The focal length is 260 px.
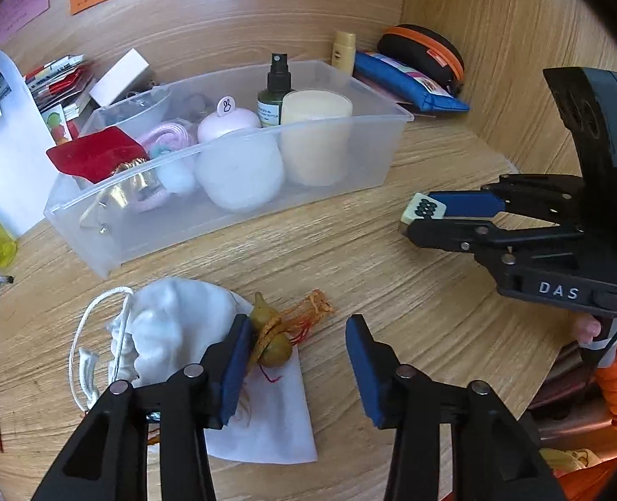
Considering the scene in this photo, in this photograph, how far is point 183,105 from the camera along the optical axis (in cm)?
22.3

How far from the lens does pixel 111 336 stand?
13.0 cm

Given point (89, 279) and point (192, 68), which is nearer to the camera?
point (89, 279)

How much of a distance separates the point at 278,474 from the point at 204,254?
5.84 inches

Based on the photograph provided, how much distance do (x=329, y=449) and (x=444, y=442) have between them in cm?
6.9

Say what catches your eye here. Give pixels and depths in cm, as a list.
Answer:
- gourd charm (273, 342): 11.6 cm

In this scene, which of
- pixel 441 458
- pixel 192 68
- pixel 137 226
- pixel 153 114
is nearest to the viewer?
pixel 441 458

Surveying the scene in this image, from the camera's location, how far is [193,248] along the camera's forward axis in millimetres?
176

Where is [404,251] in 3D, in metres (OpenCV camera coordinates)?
(0.071, 0.001, 0.185)

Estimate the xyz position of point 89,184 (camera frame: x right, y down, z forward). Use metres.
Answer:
(-0.133, -0.041, 0.114)

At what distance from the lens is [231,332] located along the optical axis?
9.8 centimetres

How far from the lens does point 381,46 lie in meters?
0.33

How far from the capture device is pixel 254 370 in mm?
112

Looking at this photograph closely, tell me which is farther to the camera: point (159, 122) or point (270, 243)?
point (159, 122)

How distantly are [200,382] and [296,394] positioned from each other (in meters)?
0.06

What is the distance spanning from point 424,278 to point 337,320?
0.07 metres

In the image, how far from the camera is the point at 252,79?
233 millimetres

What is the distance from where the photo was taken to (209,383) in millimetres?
69
